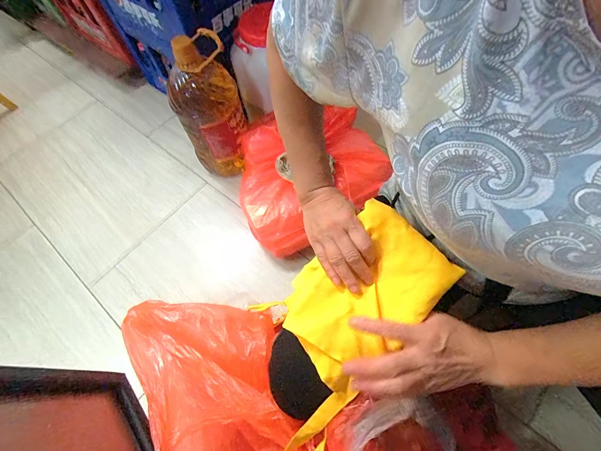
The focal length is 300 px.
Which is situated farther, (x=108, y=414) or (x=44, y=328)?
(x=44, y=328)

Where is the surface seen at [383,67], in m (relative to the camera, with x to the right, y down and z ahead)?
(0.060, -0.115, 0.219)

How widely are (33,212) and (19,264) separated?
0.559 ft

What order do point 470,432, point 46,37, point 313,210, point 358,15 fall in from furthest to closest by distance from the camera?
1. point 46,37
2. point 470,432
3. point 313,210
4. point 358,15

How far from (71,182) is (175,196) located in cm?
35.6

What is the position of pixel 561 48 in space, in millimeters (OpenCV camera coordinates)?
(130, -88, 150)

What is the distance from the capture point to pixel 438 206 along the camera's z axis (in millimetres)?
230

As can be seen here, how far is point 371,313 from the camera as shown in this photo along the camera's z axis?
434 mm

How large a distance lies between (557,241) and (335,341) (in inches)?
9.72

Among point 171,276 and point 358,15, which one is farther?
point 171,276

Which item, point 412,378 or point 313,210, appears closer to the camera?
point 412,378

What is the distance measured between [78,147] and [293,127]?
1002 millimetres

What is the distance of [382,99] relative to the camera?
0.758 feet

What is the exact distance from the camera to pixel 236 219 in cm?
86.8

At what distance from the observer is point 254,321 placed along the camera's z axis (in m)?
0.531

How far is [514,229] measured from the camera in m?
0.210

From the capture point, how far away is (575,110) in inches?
6.51

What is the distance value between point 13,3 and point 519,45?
6.871 ft

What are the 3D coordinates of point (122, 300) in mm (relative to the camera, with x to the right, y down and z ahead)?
(-461, 195, 782)

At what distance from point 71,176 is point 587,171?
1.200 m

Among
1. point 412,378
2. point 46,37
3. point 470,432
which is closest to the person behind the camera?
point 412,378

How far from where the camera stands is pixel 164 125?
108.8cm

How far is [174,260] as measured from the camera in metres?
0.814
